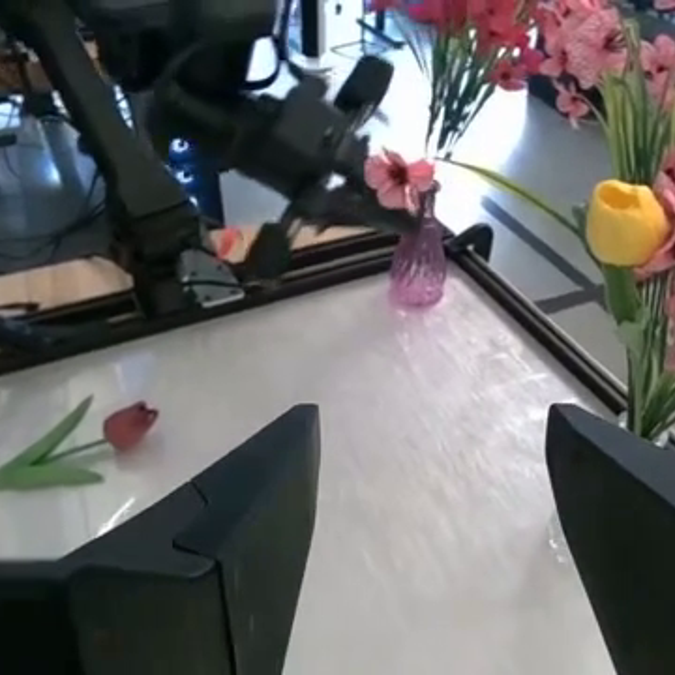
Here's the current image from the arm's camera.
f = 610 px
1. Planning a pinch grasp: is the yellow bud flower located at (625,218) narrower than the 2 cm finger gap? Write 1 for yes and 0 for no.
0
